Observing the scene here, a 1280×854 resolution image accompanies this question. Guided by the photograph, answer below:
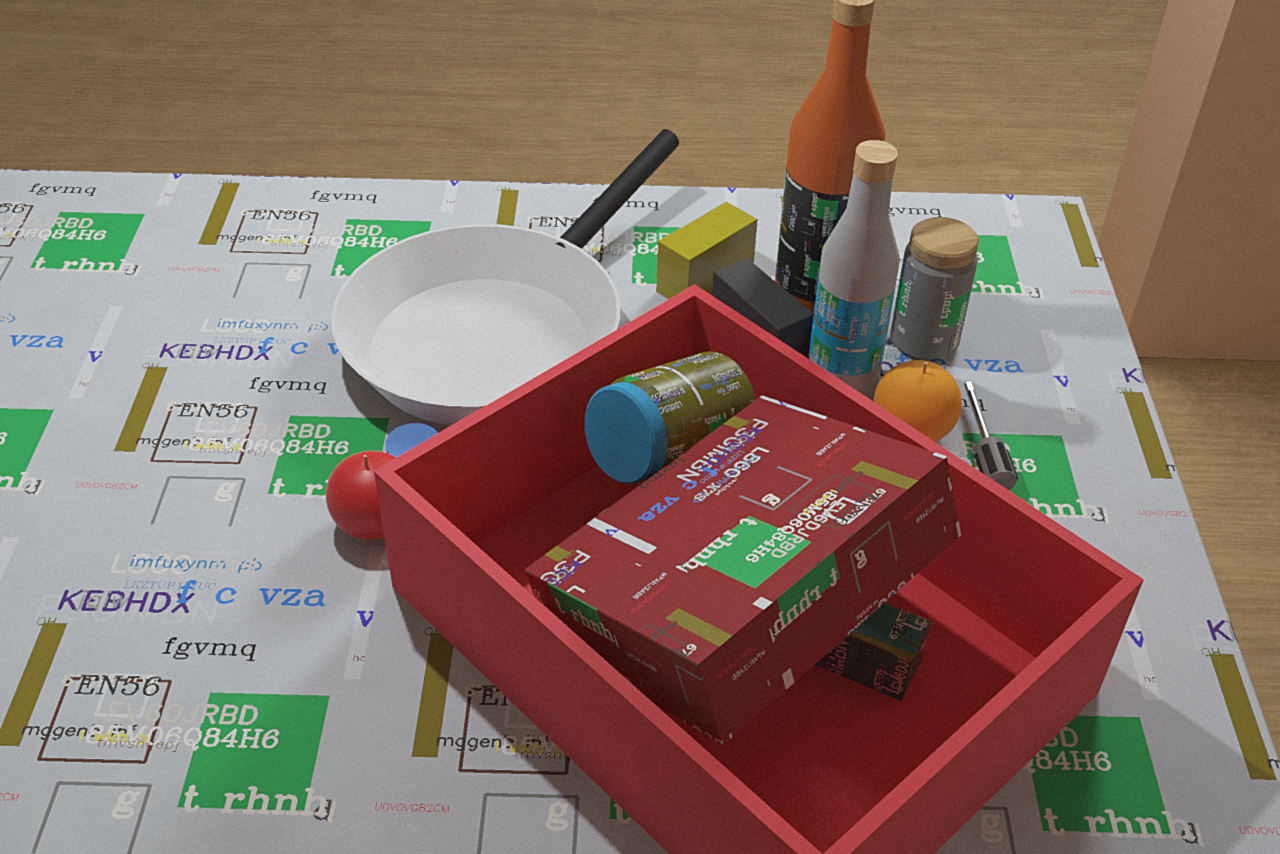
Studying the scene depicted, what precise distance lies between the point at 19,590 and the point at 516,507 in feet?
1.18

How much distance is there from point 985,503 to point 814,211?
31.4cm

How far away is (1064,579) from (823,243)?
0.37 meters

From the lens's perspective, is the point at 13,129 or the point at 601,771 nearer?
the point at 601,771

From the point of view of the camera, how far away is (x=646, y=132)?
2.95 metres

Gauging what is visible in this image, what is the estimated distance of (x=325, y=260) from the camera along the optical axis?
51.76 inches

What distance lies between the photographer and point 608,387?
0.98 m

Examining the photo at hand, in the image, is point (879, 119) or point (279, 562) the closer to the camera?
point (279, 562)

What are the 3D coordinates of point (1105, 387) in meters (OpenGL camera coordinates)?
(0.392, 0.033, -1.205)

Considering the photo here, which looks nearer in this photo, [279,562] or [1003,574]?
[1003,574]

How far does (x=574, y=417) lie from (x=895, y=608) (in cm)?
27.6

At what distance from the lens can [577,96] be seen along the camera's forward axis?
3047 mm

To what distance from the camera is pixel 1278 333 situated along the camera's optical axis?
2412 mm

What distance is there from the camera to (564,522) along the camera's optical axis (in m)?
1.08

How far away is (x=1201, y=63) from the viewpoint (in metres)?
2.12

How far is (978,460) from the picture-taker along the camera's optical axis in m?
1.12

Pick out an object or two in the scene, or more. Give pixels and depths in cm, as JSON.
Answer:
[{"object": "jar", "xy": [662, 413], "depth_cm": 96.7}, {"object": "block", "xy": [704, 249], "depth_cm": 124.2}]

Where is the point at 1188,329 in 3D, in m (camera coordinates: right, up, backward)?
(0.923, 0.164, -2.410)
